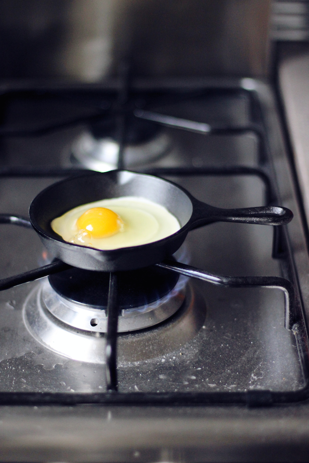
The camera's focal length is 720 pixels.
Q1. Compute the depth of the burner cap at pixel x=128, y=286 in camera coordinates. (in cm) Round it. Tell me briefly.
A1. Maybe 71 centimetres.

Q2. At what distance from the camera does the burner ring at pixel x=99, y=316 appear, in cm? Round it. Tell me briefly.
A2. Looks like 69 centimetres.

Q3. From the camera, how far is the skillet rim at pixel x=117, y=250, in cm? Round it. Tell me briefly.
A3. 64 centimetres from the camera.

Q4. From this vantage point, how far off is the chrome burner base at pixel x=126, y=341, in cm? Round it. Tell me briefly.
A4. Roughly 70 centimetres.

